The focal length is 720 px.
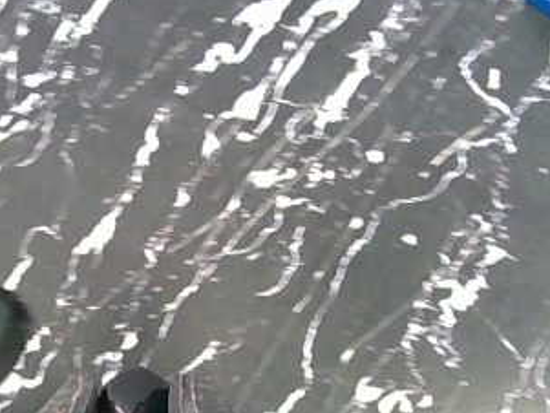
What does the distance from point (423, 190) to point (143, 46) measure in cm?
20.2

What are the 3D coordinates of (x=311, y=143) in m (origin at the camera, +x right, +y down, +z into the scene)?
(0.018, -0.031, 0.382)

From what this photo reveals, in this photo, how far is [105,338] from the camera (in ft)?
1.199

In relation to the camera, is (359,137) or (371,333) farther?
(359,137)

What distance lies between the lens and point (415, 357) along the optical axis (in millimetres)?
316

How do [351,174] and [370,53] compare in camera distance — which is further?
[370,53]

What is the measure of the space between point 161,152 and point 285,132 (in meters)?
0.072

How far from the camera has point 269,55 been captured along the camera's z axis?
0.417 m

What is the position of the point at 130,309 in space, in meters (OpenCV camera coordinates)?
(-0.076, 0.054, 0.369)

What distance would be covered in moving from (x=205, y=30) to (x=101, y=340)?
7.69 inches

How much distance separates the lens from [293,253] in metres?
0.357

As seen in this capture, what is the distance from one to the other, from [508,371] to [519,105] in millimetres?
127

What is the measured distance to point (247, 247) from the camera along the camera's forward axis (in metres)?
0.365

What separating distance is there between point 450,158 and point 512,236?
4.9cm

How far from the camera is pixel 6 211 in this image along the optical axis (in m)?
0.428

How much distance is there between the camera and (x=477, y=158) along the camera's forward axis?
1.152 feet

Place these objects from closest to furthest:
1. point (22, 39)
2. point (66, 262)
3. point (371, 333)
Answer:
point (371, 333) → point (66, 262) → point (22, 39)

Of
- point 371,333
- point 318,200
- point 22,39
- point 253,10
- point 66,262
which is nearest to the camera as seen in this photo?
point 371,333

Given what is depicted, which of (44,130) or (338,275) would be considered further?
(44,130)

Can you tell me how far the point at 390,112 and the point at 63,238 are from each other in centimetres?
19.0

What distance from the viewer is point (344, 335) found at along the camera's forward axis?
33.0 centimetres

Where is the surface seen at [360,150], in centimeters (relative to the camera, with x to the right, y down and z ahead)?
(4.1, -2.6, 37.1)

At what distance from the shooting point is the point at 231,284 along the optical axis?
35.9cm
